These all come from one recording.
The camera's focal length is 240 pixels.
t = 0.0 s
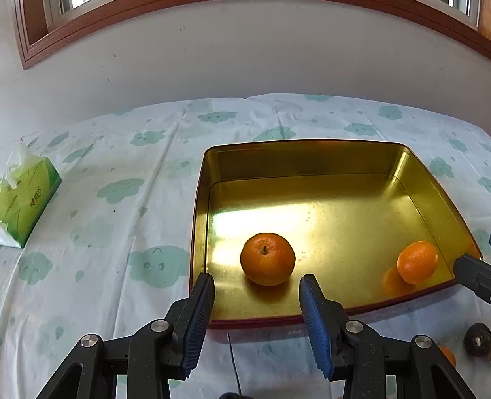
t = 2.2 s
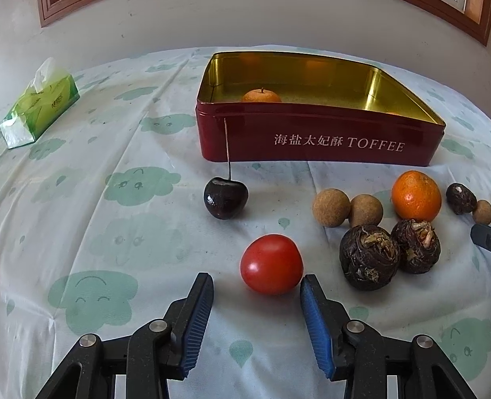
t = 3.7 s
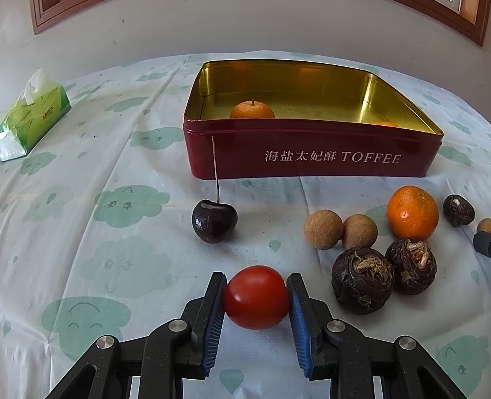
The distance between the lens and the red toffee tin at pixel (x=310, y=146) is 6.9 inches.
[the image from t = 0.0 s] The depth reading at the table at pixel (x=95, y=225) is 9.6 inches.
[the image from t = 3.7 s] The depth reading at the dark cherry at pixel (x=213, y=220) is 5.6 inches.
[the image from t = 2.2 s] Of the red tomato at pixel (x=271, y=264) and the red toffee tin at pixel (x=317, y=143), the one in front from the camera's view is the red tomato.
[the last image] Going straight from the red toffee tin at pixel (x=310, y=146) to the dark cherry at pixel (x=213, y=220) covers 3.6 inches.
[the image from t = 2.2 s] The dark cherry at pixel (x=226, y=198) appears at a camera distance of 5.8 inches.
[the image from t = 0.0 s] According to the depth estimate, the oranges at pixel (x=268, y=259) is 6.7 inches from the camera.
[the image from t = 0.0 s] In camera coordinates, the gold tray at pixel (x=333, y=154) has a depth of 10.2 inches.
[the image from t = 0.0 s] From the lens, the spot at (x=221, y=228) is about 9.1 inches away.
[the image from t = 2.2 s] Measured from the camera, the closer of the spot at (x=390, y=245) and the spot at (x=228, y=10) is the spot at (x=390, y=245).
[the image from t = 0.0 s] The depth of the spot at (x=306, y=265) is 7.8 inches.
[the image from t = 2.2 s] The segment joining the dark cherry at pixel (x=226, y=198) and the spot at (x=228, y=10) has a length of 25.2 inches.
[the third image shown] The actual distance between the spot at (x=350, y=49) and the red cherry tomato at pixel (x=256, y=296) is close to 28.8 inches.
